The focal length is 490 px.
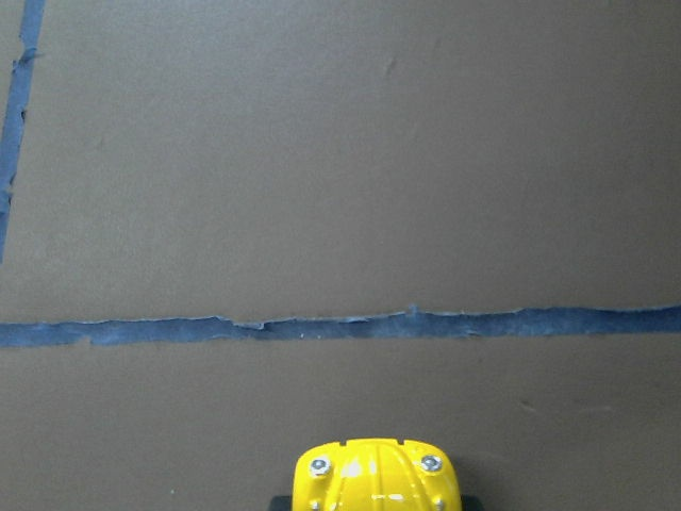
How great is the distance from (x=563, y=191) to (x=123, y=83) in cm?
18.8

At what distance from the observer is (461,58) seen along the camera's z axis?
0.20m

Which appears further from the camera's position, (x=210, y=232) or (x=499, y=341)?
(x=210, y=232)

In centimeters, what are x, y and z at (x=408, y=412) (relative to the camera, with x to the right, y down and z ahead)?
(2.3, 5.3, 17.0)

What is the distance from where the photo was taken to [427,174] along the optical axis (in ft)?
0.63

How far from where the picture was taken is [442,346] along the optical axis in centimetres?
17.4

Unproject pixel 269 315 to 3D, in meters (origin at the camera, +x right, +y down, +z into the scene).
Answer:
(-0.026, 0.021, 0.184)

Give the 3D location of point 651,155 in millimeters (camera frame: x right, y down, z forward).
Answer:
(115, -38, 183)

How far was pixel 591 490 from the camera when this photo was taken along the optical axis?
0.519 feet

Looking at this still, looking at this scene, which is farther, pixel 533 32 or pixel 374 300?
pixel 533 32

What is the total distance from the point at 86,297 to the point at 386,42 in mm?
160

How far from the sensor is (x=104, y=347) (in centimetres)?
18.8

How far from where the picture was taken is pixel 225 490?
17.0cm

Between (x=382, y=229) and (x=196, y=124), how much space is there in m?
0.09

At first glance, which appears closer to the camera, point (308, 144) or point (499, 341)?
point (499, 341)

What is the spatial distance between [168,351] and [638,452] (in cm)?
16.5

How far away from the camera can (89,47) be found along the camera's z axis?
0.733ft

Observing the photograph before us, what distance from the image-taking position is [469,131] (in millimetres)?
193

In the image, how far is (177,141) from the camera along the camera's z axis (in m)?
0.21

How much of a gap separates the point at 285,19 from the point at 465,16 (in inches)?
3.02

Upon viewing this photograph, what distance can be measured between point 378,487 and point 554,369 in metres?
0.07
